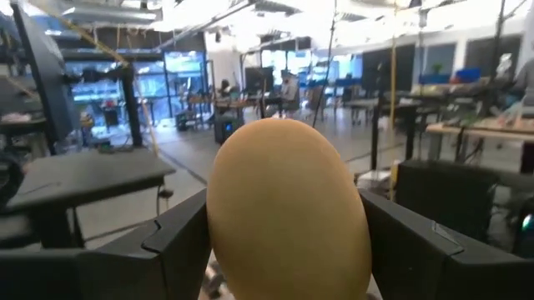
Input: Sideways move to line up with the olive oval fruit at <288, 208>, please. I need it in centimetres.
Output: Left 0.3 centimeters.
